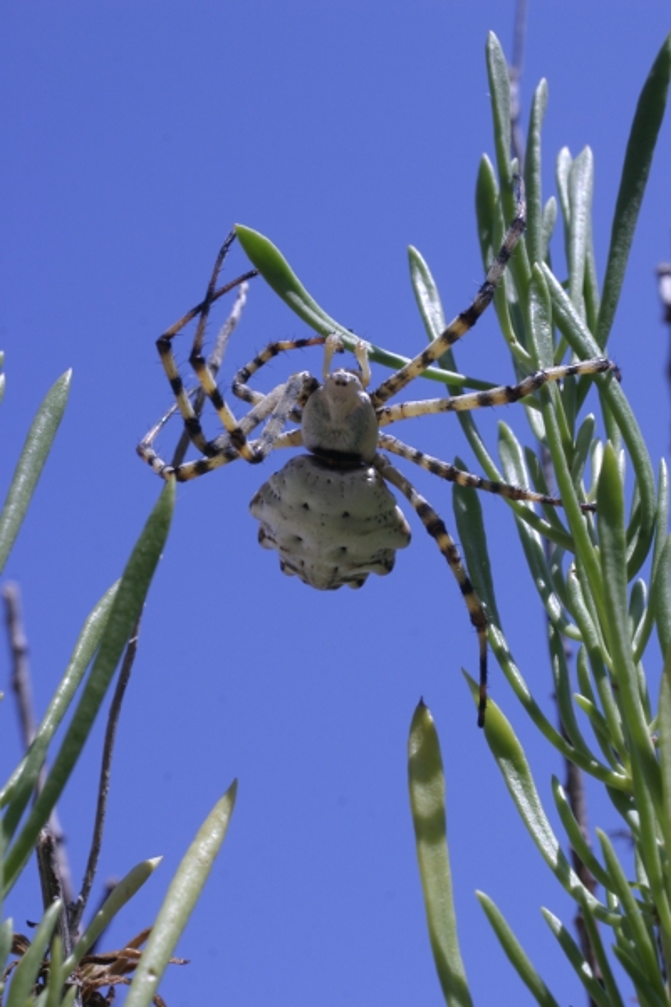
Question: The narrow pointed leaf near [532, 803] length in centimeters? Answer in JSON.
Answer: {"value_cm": 3.1}

